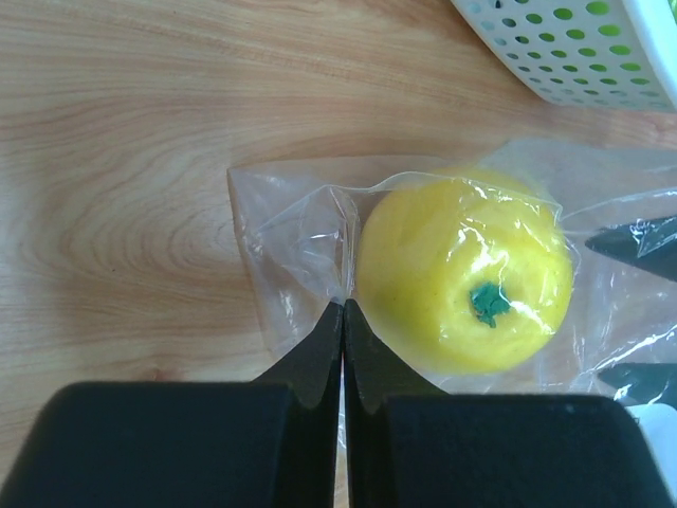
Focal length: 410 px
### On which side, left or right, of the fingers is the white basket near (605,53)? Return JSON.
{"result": "right"}

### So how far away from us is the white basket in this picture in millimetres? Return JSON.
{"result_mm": 155}

